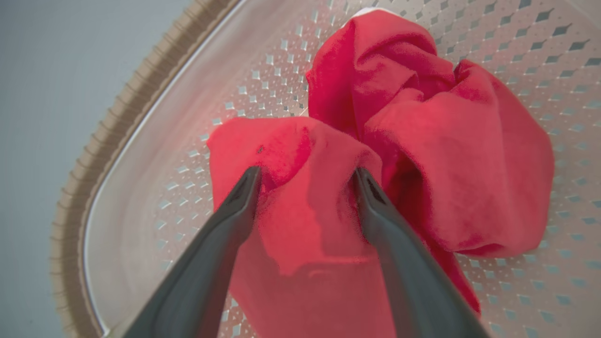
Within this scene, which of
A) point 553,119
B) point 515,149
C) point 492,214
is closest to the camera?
point 492,214

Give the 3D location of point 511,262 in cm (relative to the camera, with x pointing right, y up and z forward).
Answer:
(15.0, -7.2, 15.6)

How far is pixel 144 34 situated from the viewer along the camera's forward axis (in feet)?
0.88

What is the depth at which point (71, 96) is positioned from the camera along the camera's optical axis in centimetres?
28.3

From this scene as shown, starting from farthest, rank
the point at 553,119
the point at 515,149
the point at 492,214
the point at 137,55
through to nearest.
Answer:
the point at 137,55 → the point at 553,119 → the point at 515,149 → the point at 492,214

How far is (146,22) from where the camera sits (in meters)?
0.27

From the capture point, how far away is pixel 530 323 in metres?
0.12

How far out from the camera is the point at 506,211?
109mm

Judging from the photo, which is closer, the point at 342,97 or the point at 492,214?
the point at 492,214

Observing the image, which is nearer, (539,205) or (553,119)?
(539,205)

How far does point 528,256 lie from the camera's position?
0.15 m

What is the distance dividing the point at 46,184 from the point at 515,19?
511mm

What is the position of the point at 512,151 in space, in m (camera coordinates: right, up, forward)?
(0.124, 0.006, 0.130)

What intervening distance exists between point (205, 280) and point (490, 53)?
0.716ft

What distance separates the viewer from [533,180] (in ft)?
0.43

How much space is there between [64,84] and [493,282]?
50.5 cm

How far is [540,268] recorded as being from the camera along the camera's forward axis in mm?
141

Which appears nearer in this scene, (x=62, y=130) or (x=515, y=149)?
(x=515, y=149)

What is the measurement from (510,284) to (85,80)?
1.567 ft

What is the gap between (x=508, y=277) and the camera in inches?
5.98

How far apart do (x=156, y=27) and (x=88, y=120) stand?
0.14 m

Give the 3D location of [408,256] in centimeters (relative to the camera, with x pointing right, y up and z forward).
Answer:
(3.1, -2.7, 6.5)

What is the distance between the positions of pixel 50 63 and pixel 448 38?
1.541 feet
